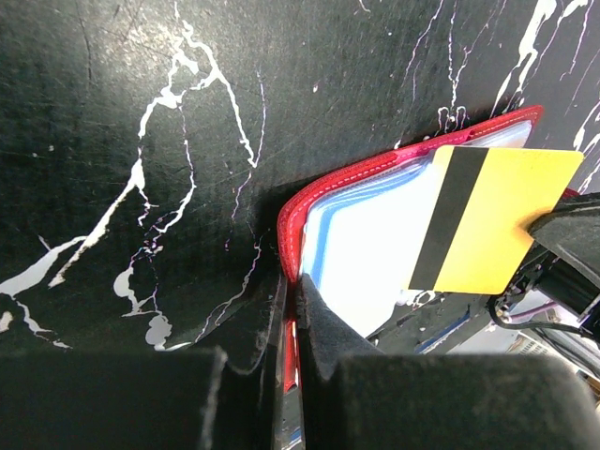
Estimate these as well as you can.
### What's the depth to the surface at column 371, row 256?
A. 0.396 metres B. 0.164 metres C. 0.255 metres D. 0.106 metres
B

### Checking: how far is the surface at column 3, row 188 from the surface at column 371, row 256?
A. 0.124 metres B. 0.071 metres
A

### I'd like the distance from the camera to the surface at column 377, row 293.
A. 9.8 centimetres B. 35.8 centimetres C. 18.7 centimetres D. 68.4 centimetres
C

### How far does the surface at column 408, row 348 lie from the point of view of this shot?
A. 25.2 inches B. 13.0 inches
B

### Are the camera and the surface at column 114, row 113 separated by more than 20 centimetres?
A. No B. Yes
A

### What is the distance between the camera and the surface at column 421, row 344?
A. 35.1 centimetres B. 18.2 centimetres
A

